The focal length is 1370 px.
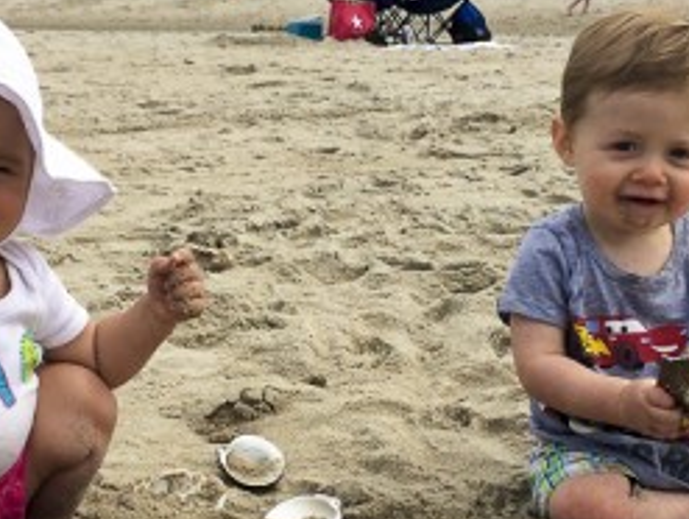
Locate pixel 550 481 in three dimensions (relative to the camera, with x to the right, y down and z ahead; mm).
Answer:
(444, 479, 2966)

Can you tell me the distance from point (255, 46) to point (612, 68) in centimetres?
1135

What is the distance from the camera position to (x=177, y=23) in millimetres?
19834

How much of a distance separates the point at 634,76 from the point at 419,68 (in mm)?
8324

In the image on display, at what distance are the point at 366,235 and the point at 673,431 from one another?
2.75m

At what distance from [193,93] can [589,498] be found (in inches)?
272

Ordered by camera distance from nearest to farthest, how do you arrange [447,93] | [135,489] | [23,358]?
[23,358] < [135,489] < [447,93]

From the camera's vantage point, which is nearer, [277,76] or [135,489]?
[135,489]

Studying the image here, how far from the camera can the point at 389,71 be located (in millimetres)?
10844

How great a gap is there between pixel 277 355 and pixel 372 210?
1.81m

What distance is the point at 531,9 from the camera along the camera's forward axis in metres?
21.0

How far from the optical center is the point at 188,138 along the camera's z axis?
25.0ft

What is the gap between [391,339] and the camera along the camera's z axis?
4.24m

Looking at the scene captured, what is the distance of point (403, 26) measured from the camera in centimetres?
1554

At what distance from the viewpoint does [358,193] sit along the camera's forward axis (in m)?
6.11

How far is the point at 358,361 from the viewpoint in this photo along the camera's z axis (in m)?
4.09

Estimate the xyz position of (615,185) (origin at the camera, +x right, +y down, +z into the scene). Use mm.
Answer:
(568, -153, 2962)

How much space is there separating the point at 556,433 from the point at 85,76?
325 inches

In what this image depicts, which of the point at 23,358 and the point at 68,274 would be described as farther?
the point at 68,274

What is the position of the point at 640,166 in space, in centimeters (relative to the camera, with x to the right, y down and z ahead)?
(61, -19, 294)

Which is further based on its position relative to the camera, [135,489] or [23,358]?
[135,489]

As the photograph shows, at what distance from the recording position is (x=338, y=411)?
12.0 ft

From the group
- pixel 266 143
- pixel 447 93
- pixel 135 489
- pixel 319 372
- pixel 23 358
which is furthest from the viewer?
pixel 447 93
